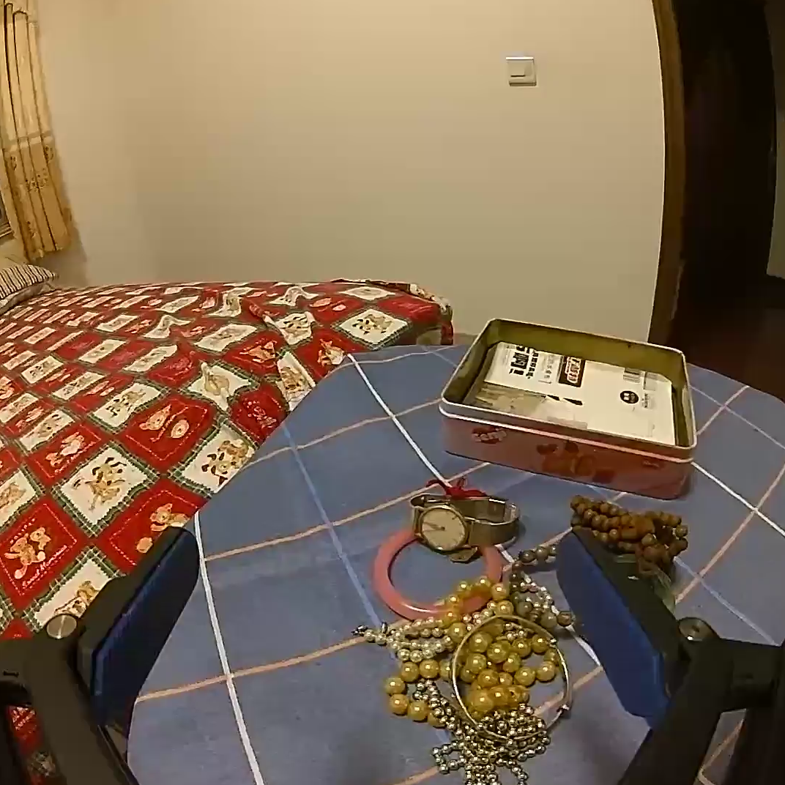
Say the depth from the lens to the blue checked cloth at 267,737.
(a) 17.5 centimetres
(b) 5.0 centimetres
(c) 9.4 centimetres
a
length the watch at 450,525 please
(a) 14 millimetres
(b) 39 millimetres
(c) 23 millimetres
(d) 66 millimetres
d
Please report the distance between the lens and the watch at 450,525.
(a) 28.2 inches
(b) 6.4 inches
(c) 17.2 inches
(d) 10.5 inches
d
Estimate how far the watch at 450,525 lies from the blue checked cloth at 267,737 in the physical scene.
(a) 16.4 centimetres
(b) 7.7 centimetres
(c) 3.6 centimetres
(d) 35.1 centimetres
a
